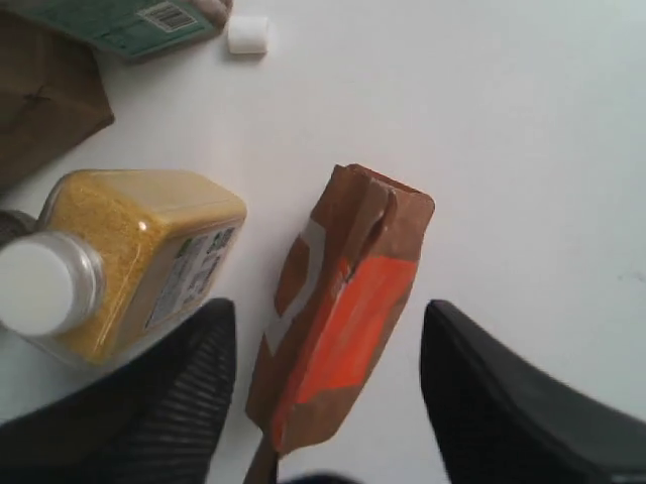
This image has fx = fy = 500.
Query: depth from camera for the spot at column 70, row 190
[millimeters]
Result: ~223 mm.
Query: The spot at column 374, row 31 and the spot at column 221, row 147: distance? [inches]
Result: ~5.0 in.
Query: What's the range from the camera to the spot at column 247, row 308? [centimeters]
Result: ~35.1 cm.
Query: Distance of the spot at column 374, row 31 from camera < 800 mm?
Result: Yes.
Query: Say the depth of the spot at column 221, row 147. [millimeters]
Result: ~345 mm.
